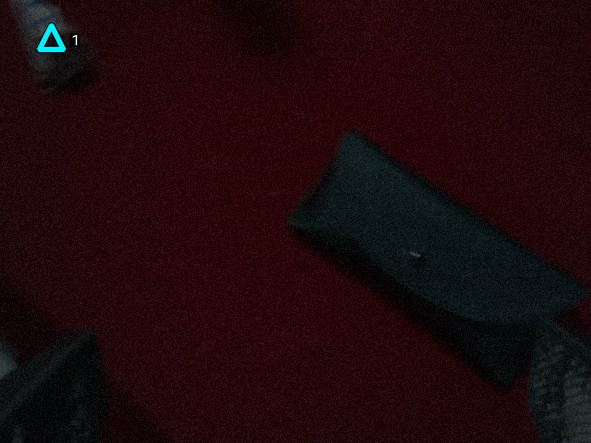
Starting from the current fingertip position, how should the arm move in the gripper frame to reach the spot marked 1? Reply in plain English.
I'd say 0.161 m to the left, 0.041 m up and 0.310 m forward.

